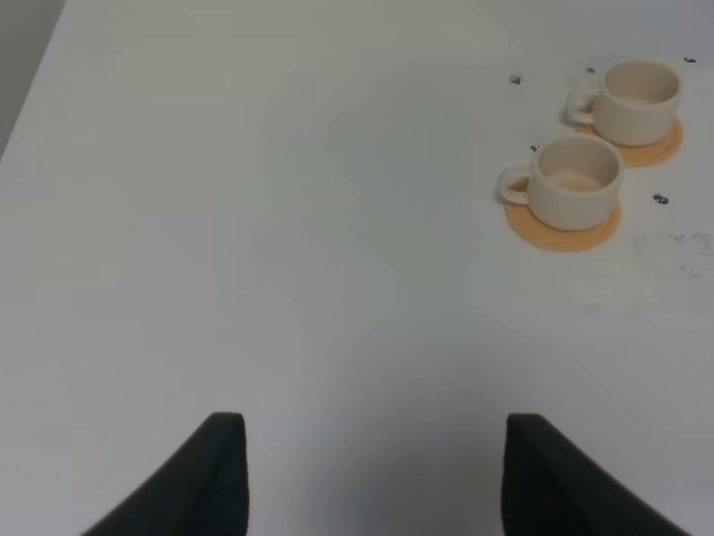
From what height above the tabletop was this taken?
Approximately 32.8 centimetres
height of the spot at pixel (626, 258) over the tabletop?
Approximately 0.0 centimetres
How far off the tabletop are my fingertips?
Approximately 21.0 centimetres
